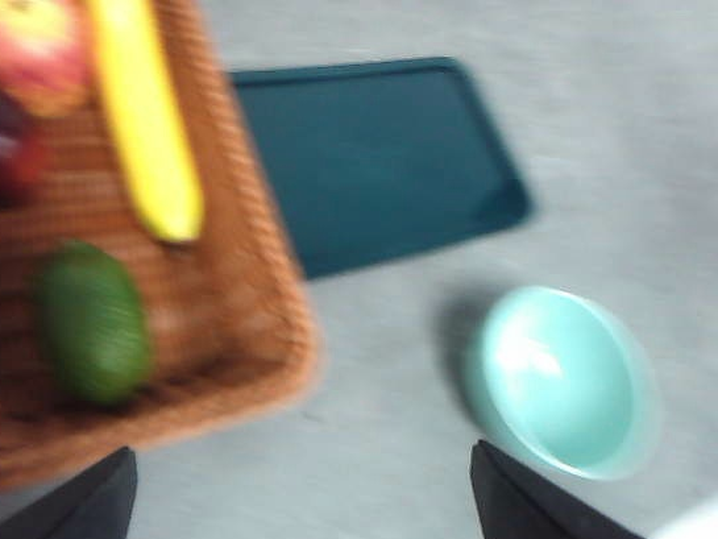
Query: How long is the avocado at <92, 323> please?
Result: 3 inches.
Query: How far off is the brown wicker basket at <258, 331> from whoever took this picture?
Result: 14 inches.
Query: What's the depth to the avocado at <92, 323>?
Result: 11 inches.
